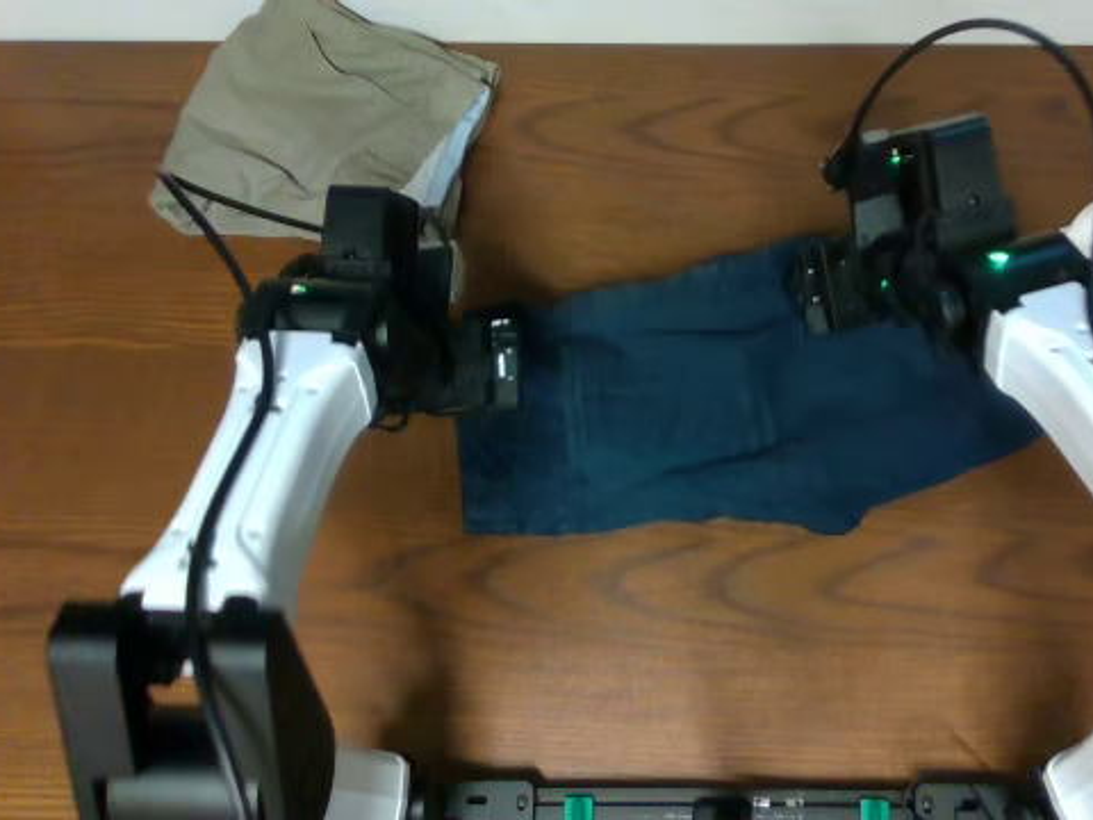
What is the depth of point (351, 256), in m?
0.635
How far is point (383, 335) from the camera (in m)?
0.582
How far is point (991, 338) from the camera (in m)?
0.580
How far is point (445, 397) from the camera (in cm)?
74.6
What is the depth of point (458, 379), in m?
0.745
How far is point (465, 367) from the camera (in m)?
0.745
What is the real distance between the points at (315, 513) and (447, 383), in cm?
23.5
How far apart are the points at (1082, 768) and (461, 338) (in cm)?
49.7
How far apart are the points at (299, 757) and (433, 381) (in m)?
0.319
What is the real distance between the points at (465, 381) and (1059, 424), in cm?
40.3
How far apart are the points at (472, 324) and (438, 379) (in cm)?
5.0
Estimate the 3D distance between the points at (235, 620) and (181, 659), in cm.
5.4
